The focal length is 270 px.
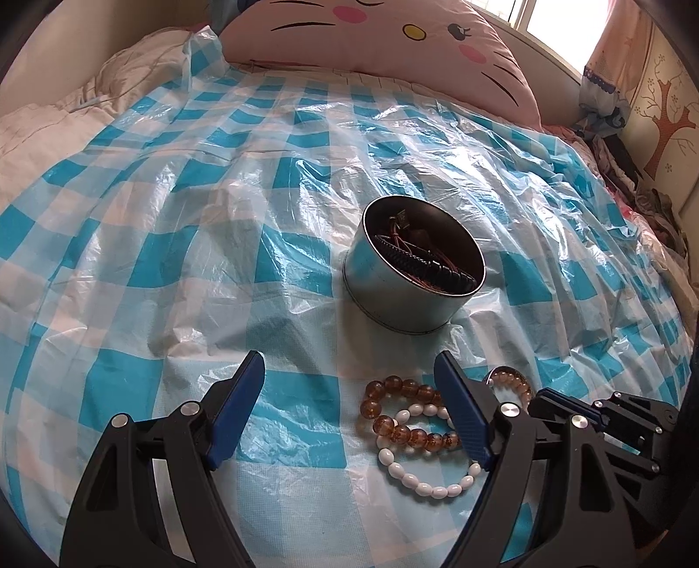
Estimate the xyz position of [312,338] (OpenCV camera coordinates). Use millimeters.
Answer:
(-21, 32, 156)

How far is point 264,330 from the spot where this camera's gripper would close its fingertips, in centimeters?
5.3

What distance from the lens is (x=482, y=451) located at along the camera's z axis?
0.204ft

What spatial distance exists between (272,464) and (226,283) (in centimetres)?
11.4

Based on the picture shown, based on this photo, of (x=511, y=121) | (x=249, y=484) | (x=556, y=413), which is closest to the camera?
(x=249, y=484)

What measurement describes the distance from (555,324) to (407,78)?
2.565 feet

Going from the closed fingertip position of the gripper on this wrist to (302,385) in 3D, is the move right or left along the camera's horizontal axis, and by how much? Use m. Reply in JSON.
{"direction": "left", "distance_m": 0.024}

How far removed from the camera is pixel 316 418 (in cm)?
13.0

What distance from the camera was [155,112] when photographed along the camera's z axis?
0.29 m

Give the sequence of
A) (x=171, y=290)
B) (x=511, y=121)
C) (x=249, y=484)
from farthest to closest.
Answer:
(x=511, y=121)
(x=171, y=290)
(x=249, y=484)

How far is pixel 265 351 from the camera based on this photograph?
146 millimetres

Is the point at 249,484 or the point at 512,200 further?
the point at 512,200

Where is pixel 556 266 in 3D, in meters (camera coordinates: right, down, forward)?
(0.240, -0.021, 0.241)

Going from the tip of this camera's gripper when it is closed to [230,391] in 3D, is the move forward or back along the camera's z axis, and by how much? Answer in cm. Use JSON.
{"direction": "back", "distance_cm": 4.7}

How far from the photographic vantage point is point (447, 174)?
322 mm

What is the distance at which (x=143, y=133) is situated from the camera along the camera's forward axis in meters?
0.26

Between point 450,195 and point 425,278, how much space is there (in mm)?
173

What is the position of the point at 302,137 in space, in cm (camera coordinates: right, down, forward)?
(-6.3, -20.4, 33.2)

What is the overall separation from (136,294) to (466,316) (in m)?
0.26

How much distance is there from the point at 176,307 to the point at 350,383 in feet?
0.39

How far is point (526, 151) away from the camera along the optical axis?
524 mm

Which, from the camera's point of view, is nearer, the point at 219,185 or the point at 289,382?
the point at 289,382

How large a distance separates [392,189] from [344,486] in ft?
0.90

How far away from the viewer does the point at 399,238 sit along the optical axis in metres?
0.20

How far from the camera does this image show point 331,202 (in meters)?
0.24

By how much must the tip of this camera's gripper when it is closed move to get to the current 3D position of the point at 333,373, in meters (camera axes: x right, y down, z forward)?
(-0.008, 0.016, 0.019)

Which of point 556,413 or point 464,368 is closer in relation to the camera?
point 556,413
